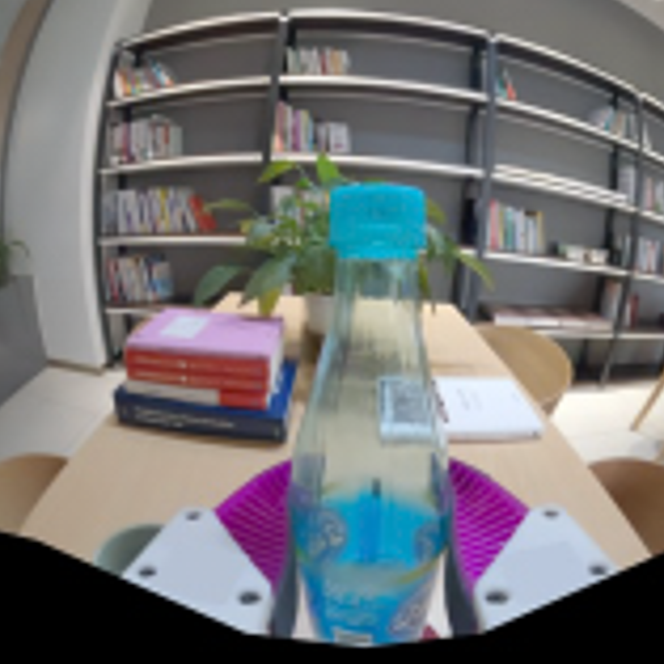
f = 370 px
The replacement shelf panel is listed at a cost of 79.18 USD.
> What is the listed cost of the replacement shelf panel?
The listed cost of the replacement shelf panel is 79.18 USD.
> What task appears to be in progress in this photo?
A gripper appears to be grasping or handling an object at a table.
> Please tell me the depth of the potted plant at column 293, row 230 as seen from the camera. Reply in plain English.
Seen from the camera, the potted plant at column 293, row 230 lies at a depth of 0.58 m.
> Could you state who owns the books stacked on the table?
The photo does not show who owns those books, so I cannot tell.
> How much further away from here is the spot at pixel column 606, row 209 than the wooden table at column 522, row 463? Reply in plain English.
The spot at pixel column 606, row 209 is more remote from the camera than the wooden table at column 522, row 463 by 1.40 m.
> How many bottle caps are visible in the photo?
There is one bottle cap visible.
